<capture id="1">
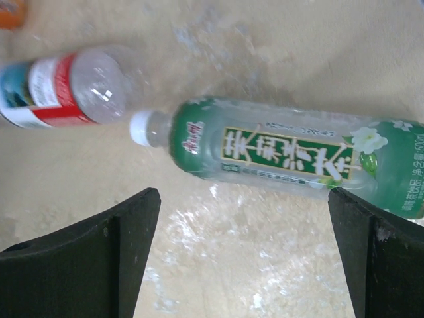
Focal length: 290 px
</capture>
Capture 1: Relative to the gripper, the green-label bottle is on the right.
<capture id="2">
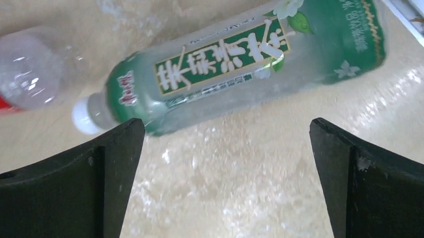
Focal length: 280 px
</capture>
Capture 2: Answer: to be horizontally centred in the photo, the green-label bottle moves left.
